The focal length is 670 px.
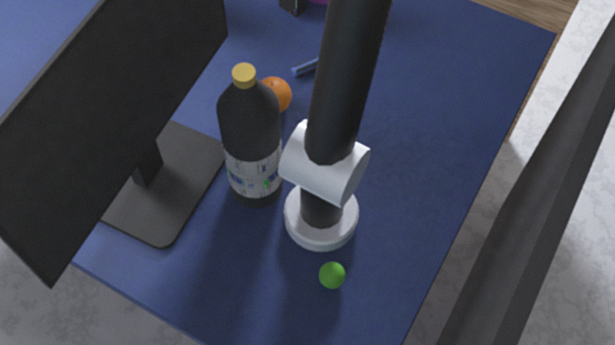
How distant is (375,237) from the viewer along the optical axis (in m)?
1.088

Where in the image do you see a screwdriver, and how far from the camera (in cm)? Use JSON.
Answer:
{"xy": [304, 68], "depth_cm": 122.4}

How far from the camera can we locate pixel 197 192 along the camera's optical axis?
111.1 cm

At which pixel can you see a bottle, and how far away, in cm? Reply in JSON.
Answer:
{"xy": [251, 138], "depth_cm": 91.8}

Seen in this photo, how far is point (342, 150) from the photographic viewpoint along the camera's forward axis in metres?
0.877

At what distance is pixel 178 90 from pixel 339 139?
323mm

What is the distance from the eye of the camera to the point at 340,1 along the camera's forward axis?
712 millimetres

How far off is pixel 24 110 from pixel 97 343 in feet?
3.661

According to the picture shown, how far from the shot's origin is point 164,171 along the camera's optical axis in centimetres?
112.9

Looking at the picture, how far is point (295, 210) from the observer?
1069 millimetres

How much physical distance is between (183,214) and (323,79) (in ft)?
1.344

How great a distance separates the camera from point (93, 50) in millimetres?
788

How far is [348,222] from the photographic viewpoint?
1.060 metres

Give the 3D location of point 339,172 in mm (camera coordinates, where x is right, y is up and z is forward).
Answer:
(42, 0, 891)

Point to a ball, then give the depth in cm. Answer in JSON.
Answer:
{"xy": [331, 275], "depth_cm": 101.5}

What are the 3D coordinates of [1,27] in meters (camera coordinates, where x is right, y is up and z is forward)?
(-0.604, 0.286, 1.294)

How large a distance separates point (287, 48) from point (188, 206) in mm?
374
